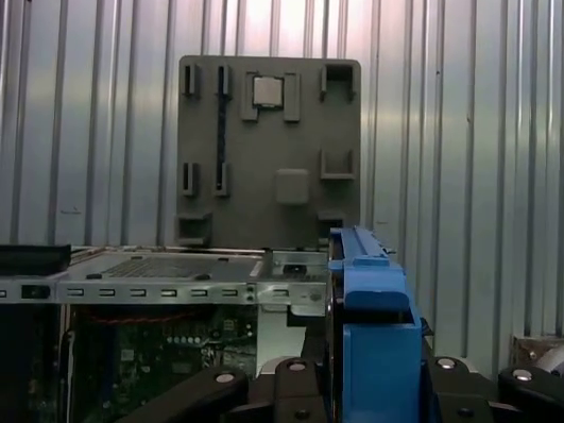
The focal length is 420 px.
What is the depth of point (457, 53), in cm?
51.4
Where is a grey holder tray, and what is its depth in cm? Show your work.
Pixel: (269, 127)
Edges: (267, 246), (270, 58)
Size in pixels = sqrt((270 - 267)**2 + (246 - 58)**2) = 188 px
Actual size ~ 21.6 cm
Distance = focal length * actual size / size in pixels = 420 * 21.6 / 188 = 48.3 cm
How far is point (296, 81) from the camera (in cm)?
48.0
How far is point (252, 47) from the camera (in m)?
0.49
